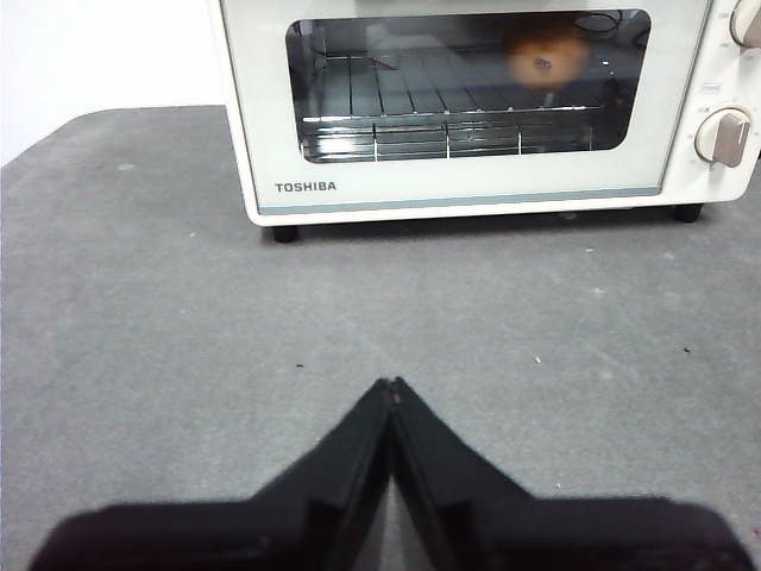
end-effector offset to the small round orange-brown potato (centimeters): right by 9.6, then up by 8.7, then forward by 25.8
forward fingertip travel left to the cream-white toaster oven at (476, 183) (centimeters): 27.4
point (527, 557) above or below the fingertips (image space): below
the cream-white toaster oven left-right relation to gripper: right
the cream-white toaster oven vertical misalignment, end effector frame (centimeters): up by 0.6
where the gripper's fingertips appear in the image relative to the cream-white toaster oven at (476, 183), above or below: below
